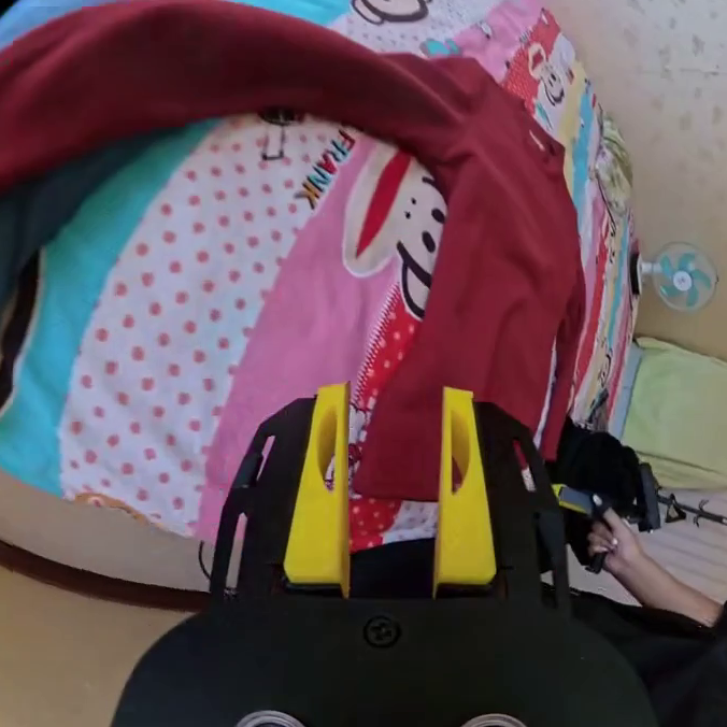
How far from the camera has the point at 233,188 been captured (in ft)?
0.663

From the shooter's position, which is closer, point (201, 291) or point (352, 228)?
point (201, 291)

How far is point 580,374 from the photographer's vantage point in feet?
2.387

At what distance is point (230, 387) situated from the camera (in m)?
0.217

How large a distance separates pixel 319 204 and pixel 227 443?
8.32 inches

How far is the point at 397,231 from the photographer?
0.302m

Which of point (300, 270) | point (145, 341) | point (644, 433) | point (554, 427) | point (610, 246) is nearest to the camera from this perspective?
point (145, 341)

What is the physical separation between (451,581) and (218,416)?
0.665 feet

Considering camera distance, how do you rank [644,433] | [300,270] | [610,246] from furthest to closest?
1. [644,433]
2. [610,246]
3. [300,270]

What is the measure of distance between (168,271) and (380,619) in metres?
0.222

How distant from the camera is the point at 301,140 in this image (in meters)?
0.229

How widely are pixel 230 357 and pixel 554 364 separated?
64.0 centimetres

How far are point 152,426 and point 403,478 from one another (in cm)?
24.8

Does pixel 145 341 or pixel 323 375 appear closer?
pixel 145 341

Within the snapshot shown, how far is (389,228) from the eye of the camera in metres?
0.296

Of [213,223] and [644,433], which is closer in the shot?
[213,223]

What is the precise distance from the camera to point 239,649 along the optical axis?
0.125 feet

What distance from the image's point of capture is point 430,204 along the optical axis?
1.054 feet

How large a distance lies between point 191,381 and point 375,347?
0.168m

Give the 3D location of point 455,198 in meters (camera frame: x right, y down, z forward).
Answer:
(0.101, -0.193, 0.315)

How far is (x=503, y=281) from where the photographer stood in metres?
0.390

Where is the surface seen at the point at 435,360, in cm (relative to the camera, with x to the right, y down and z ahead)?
(7.7, -0.4, 32.3)

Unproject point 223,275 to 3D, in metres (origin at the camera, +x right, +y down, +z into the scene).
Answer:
(-0.102, -0.064, 0.206)
